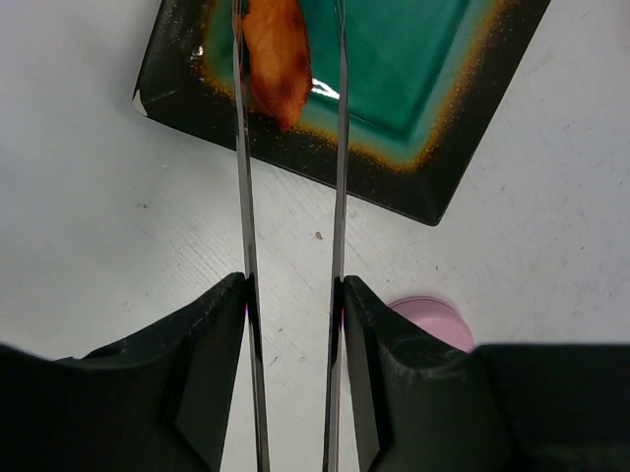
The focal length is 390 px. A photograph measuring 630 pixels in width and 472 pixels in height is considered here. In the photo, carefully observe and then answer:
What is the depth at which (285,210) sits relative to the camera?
269mm

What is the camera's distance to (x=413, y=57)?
243 millimetres

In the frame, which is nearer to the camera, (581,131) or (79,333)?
(79,333)

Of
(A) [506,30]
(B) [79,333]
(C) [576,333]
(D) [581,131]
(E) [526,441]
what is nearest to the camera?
(E) [526,441]

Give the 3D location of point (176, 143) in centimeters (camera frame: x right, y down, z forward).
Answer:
(-8.1, -6.0, 23.8)

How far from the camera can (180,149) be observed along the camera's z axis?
0.240 meters

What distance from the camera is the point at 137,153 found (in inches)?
9.24

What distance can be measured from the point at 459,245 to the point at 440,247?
17mm

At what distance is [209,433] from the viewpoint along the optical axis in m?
0.101

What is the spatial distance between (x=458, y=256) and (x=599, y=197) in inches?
5.53

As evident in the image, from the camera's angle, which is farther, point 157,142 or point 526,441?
point 157,142

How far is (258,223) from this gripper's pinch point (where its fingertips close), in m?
0.124

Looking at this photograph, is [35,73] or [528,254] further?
[528,254]

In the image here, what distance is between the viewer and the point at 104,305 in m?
0.261

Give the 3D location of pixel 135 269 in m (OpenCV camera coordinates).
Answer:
(-0.115, 0.020, 0.258)

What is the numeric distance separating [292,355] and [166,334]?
0.235m

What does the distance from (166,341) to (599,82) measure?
361 millimetres

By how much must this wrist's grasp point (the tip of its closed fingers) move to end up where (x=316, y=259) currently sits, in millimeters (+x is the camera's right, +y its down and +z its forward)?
(12, -2, 137)

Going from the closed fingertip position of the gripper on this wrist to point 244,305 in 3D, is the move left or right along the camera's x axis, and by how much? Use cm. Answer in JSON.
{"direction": "left", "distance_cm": 1.9}

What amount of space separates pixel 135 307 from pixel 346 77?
0.207 m

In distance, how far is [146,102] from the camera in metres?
0.204

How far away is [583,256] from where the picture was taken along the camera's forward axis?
35.0 centimetres

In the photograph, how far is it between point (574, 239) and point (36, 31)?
1.379 ft

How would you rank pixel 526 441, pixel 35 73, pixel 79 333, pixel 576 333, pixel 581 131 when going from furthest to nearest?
pixel 576 333 → pixel 581 131 → pixel 79 333 → pixel 35 73 → pixel 526 441

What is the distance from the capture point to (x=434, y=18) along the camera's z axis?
237 mm

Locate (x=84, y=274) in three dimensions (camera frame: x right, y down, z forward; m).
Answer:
(-0.146, 0.023, 0.251)

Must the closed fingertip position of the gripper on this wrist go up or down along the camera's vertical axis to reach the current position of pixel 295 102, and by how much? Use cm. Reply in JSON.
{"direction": "up", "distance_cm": 9.2}
